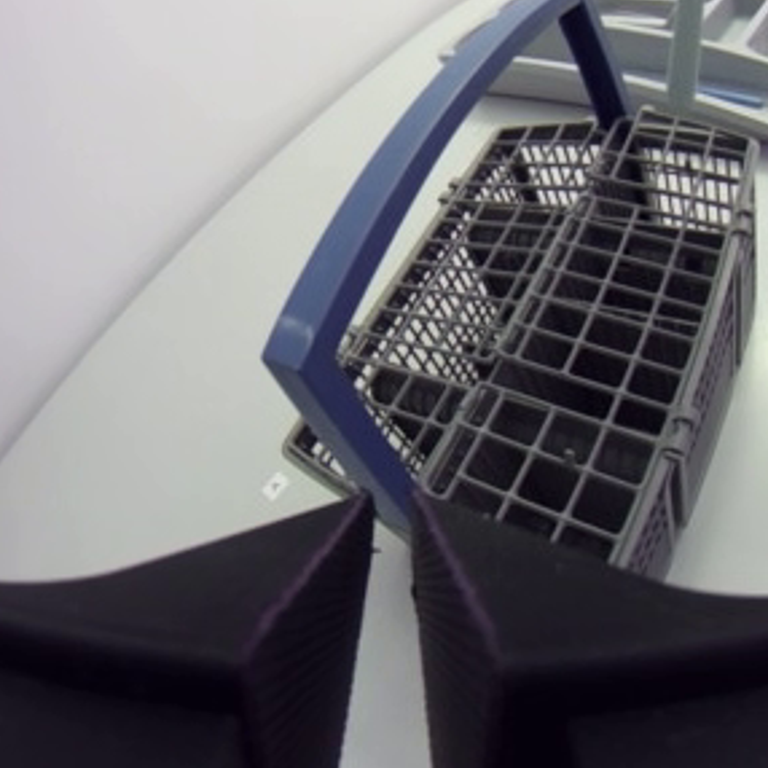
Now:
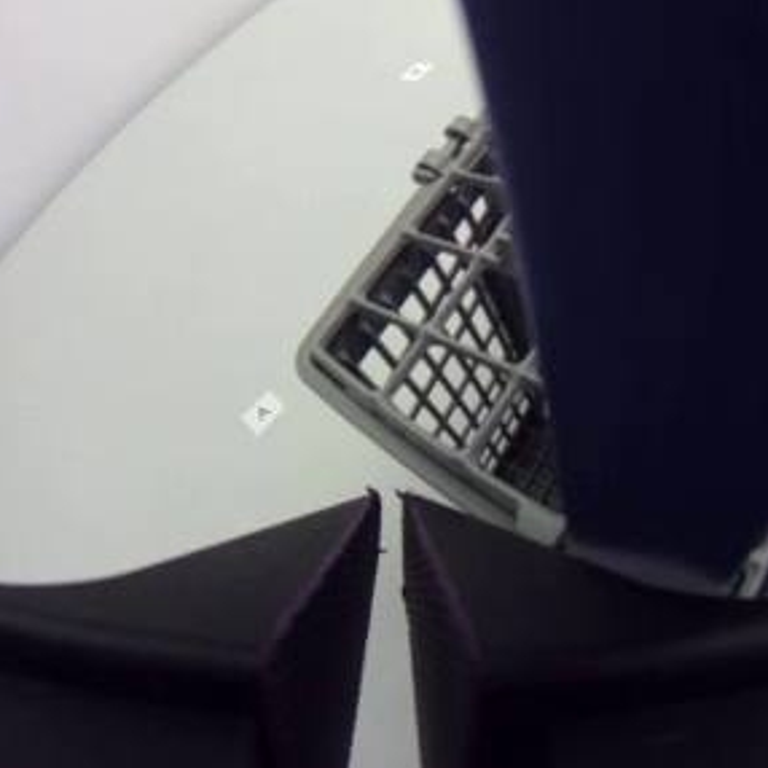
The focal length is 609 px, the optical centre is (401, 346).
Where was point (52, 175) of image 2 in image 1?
[99, 315]
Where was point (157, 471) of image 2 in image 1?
[204, 528]
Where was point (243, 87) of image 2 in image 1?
[247, 246]
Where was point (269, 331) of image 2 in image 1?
[276, 432]
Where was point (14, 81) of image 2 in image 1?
[65, 241]
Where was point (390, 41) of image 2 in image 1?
hidden
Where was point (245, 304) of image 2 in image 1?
[259, 415]
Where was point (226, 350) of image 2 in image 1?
[248, 446]
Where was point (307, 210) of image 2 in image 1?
hidden
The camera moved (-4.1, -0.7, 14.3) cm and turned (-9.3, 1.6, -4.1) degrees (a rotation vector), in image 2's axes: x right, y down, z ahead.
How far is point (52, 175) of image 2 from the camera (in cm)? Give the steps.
Match in image 1: (99, 315)
Lens distortion: too large to triangulate
Estimated depth ≈ 48.4 cm
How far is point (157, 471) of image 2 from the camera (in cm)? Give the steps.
Match in image 1: (204, 528)
Lens distortion: too large to triangulate
Estimated depth ≈ 27.4 cm
